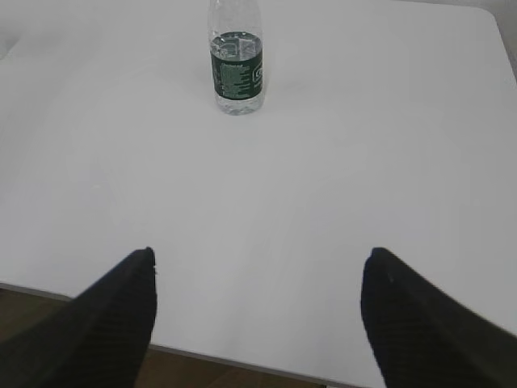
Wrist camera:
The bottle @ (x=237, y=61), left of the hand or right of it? left
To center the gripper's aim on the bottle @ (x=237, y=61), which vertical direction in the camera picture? up
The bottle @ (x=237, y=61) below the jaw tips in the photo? no
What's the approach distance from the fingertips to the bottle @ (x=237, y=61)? 0.344 m
